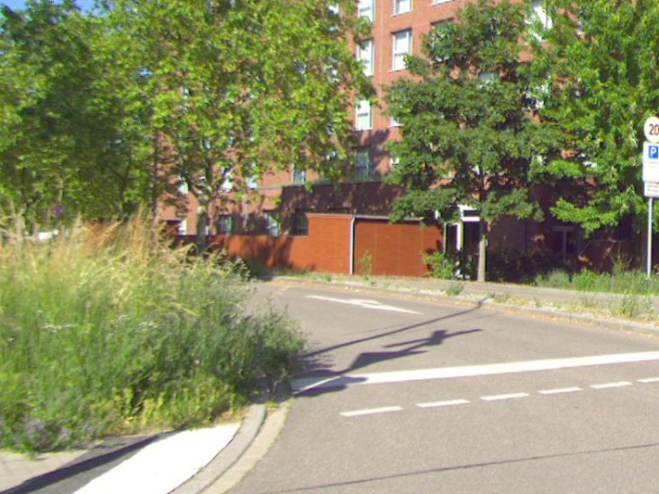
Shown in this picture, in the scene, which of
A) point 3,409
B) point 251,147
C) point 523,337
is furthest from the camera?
point 251,147

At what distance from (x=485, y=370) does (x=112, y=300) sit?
3.62 meters

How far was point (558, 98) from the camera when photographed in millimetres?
27152

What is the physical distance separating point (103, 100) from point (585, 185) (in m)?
17.3

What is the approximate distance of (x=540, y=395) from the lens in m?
8.17

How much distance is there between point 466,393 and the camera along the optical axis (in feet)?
27.2

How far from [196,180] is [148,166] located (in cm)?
530

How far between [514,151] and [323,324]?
1410 centimetres

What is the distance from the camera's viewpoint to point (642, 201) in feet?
78.6

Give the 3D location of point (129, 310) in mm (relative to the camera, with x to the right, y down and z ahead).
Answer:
(-1538, 498, 7946)

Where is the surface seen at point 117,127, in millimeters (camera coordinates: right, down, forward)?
(-7271, -4093, 35433)

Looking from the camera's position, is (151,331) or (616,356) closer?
(151,331)

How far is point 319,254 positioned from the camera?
33.7 metres

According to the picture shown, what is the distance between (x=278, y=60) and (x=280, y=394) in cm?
2760

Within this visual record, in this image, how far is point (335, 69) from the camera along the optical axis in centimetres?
3756

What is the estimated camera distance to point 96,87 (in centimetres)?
3582

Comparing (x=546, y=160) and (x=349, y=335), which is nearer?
(x=349, y=335)

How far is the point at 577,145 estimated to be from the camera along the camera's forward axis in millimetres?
28408

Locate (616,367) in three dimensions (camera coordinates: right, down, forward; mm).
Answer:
(3139, 1281, 9741)

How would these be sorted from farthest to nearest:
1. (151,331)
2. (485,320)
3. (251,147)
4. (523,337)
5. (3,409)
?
(251,147) → (485,320) → (523,337) → (151,331) → (3,409)

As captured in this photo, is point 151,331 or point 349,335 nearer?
point 151,331

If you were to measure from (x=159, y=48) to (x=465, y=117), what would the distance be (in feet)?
49.7

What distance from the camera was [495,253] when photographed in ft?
109
